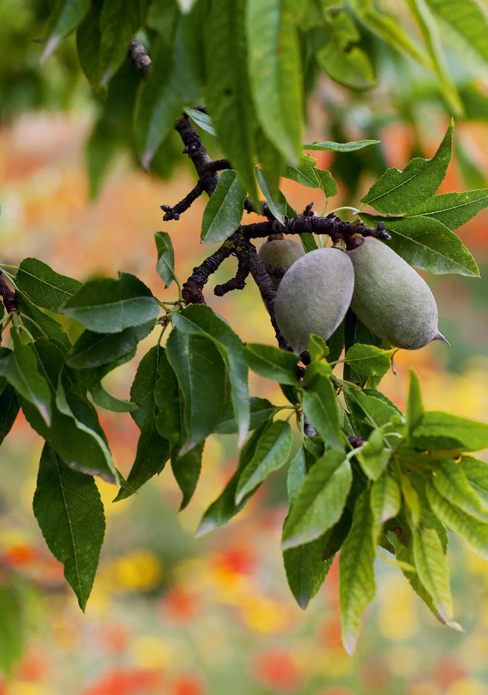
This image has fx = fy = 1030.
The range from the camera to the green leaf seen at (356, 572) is 290 millimetres.
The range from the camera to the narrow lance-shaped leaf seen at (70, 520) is 329 millimetres.
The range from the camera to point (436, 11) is 277 millimetres.
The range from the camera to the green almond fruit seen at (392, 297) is 333 millimetres.
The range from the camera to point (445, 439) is 286 millimetres.
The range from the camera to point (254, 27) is 254 millimetres.
